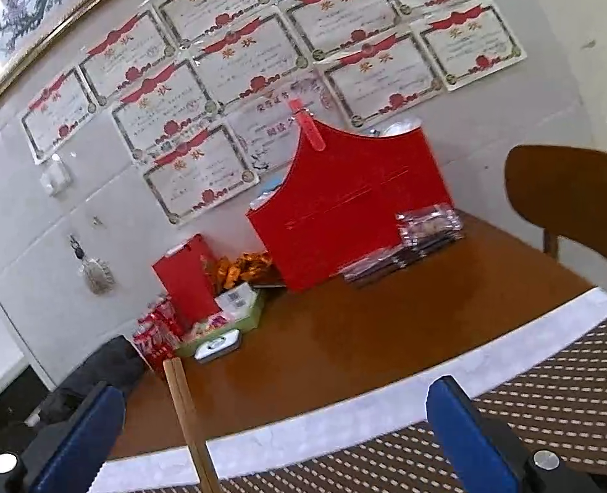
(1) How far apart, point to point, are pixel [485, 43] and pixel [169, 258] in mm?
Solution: ~1006 mm
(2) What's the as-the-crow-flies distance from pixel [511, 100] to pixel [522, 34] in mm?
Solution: ~213 mm
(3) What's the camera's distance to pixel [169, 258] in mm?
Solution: ~885 mm
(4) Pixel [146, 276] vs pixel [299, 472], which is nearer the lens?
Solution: pixel [299, 472]
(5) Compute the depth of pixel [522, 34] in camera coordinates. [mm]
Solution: ~825 mm
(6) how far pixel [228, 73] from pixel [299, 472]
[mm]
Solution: ~897 mm
